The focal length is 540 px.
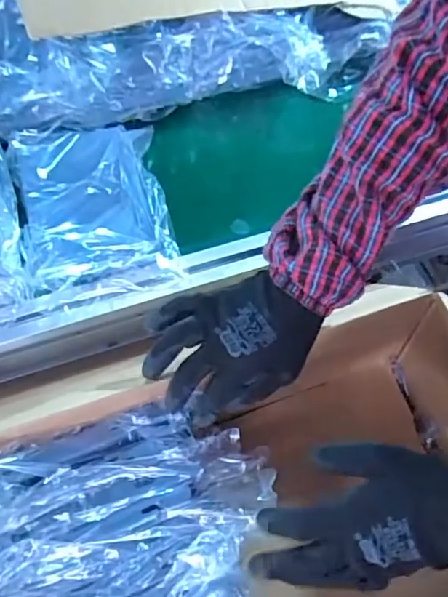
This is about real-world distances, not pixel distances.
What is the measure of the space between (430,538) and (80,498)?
0.262 metres

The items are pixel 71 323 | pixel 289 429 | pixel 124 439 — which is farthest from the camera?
pixel 289 429

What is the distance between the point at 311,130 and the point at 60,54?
32.0 cm

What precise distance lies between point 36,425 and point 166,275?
0.187 meters

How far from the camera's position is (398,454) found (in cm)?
35.9

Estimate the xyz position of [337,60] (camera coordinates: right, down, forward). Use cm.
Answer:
(13.9, -28.8, 71.2)

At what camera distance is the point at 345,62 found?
0.717 m

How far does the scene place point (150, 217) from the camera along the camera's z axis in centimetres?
57.7

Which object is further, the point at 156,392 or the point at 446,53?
the point at 156,392

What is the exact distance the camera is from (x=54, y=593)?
377mm

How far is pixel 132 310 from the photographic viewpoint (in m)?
0.529

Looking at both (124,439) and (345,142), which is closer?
(345,142)

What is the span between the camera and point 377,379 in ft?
1.960

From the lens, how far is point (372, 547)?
336 millimetres

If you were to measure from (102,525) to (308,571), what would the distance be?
16.0 cm

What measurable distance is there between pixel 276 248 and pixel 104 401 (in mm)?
188

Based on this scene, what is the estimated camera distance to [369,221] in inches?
15.66

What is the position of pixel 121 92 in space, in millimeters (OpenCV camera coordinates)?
(-122, -236, 660)

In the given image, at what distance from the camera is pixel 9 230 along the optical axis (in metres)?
0.532

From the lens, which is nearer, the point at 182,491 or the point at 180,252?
the point at 182,491

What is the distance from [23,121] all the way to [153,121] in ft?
0.496

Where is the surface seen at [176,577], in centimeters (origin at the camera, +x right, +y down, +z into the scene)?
(-3.7, 21.2, 38.6)

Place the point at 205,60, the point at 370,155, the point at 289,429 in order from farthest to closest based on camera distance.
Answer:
the point at 205,60 → the point at 289,429 → the point at 370,155
